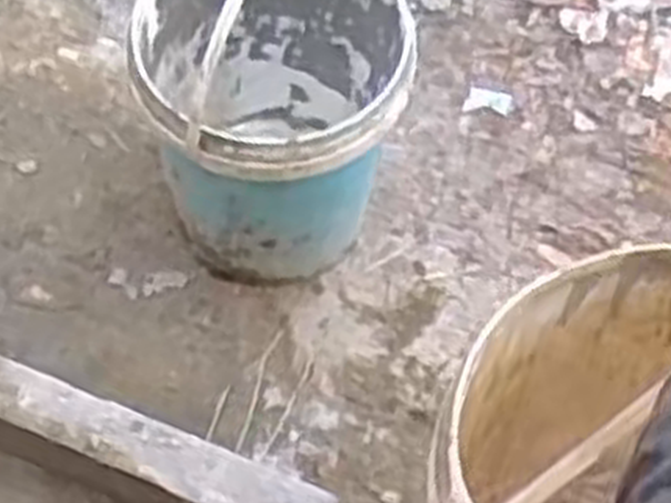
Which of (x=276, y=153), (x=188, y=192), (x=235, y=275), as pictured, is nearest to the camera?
(x=276, y=153)

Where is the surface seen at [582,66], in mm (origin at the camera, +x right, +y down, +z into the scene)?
(350, -263, 1703)

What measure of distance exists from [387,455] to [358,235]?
1.002ft

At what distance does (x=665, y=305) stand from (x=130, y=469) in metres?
0.665

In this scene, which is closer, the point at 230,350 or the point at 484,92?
the point at 230,350

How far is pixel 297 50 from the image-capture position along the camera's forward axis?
148.9cm

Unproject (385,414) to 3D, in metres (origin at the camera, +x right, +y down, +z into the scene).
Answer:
(0.061, 0.200, 1.434)

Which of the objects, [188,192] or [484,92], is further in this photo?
[484,92]

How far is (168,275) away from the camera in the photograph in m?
1.505

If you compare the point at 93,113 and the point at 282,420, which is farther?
the point at 93,113

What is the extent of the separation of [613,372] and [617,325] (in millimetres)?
66

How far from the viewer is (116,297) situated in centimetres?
148.6

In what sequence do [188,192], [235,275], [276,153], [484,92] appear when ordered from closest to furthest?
1. [276,153]
2. [188,192]
3. [235,275]
4. [484,92]

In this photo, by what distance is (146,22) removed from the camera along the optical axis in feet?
4.270

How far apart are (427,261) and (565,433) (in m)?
0.670

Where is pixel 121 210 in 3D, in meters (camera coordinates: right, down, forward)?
(-0.285, -0.055, 1.540)

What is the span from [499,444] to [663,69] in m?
0.970

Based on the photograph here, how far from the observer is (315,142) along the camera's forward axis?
120.4cm

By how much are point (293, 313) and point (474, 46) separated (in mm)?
502

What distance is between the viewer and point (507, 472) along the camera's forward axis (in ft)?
3.029

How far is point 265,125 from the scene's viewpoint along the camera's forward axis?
63.63 inches

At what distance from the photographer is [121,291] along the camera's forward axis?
1.489 m

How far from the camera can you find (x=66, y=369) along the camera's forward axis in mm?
1417
